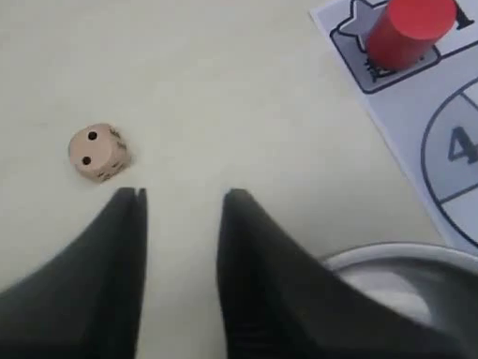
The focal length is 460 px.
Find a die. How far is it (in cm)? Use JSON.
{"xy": [99, 155], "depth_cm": 28.3}
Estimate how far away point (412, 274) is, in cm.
26.0
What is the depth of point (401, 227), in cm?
27.5
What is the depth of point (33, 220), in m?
0.314
